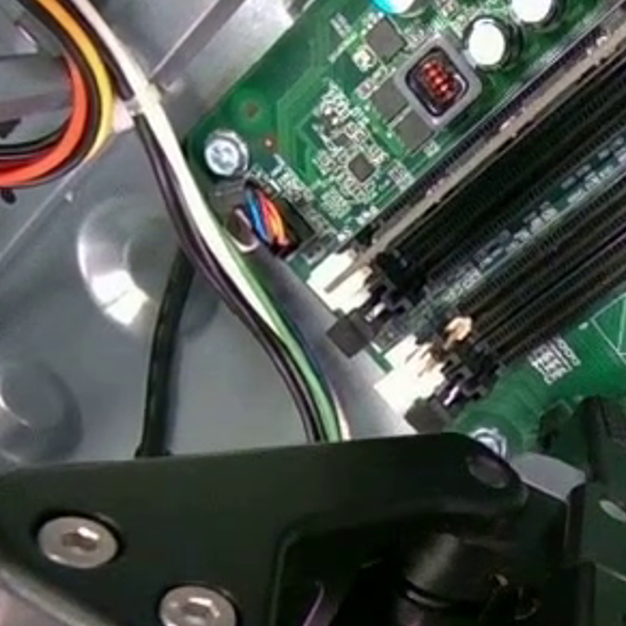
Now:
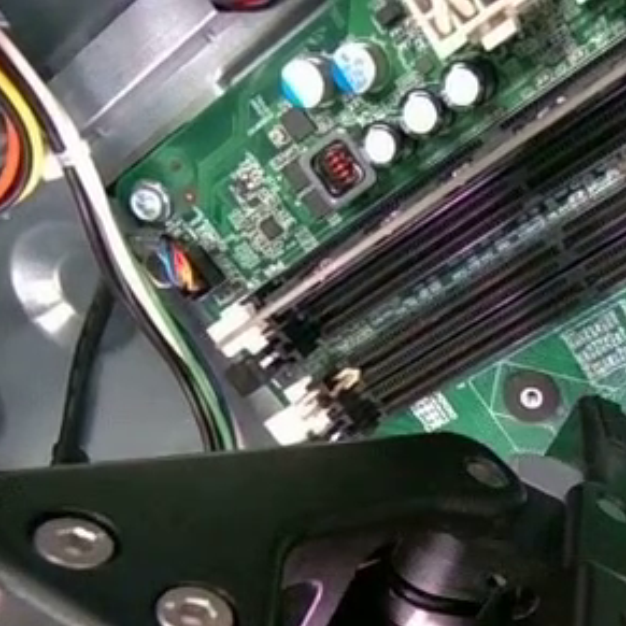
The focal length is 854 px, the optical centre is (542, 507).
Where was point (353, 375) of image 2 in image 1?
[465, 325]
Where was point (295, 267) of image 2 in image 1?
[391, 209]
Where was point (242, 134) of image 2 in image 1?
[322, 62]
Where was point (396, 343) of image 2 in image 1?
[508, 284]
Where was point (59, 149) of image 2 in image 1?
[127, 95]
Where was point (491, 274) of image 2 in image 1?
[613, 190]
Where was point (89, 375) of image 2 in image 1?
[170, 366]
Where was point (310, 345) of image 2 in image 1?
[417, 294]
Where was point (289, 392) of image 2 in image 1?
[391, 355]
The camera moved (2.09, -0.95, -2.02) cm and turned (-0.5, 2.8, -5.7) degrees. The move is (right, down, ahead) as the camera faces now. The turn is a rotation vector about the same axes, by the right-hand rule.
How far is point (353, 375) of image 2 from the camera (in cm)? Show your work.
In image 1: (465, 325)
Lens distortion: small
Corrected for the turn = (465, 325) rotated by (0.5, -2.8, 5.7) degrees = (442, 307)
Shift in x = 442 − 353 = 89 px
Pixels from centre = 442 − 542 = -100 px
Depth = (focal length × move right − pixels from centre × move ahead) / shift = (854 × 2.09 − (-100) × (-2.02)) / 89 = (1784.86 − 202) / 89 = 1582.86 / 89 = 17.8 cm
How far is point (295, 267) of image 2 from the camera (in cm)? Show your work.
In image 1: (391, 209)
Lens distortion: small
Corrected for the turn = (391, 209) rotated by (0.5, -2.8, 5.7) degrees = (378, 182)
Shift in y = 182 − 267 = -85 px
Pixels from centre = 182 − 507 = -325 px
Depth = (focal length × move down − pixels from centre × move ahead) / shift = (854 × (-0.95) − (-325) × (-2.02)) / (-85) = (-811.3 − 656.5) / (-85) = -1467.8 / (-85) = 17.3 cm
